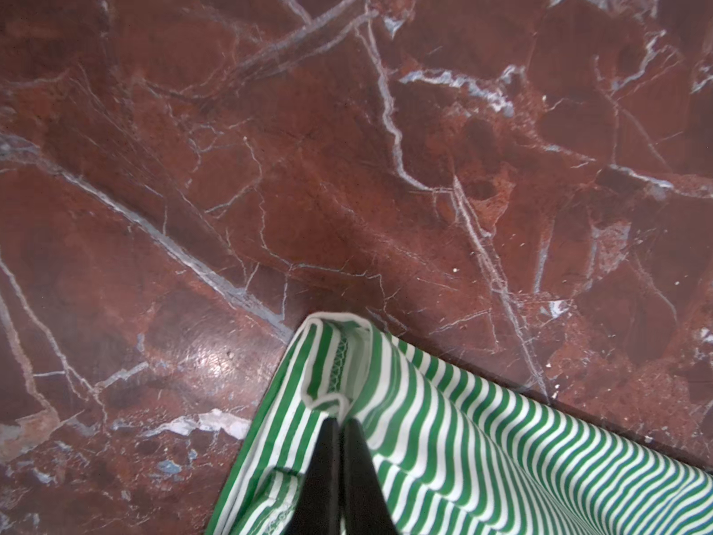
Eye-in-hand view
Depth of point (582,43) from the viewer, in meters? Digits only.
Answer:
0.141
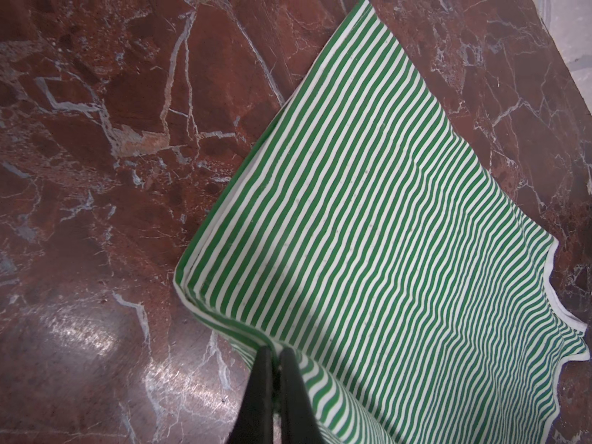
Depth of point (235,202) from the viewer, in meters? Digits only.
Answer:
0.182
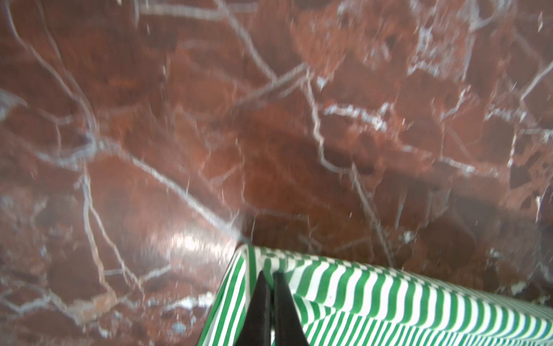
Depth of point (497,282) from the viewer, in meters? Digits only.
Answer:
0.216
